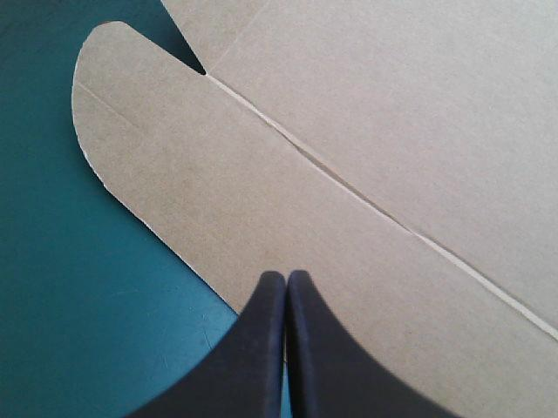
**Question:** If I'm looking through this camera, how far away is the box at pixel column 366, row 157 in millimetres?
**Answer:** 297 mm.

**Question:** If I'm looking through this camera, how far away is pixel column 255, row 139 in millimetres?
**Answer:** 301 mm.

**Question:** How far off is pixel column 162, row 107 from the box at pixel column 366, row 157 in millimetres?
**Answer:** 150 mm.

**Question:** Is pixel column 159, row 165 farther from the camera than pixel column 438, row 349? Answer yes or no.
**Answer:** Yes.

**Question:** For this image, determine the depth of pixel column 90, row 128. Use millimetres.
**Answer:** 301 mm.

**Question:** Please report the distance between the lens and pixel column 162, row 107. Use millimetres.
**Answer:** 312 mm.

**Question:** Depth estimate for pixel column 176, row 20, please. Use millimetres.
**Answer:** 355 mm.

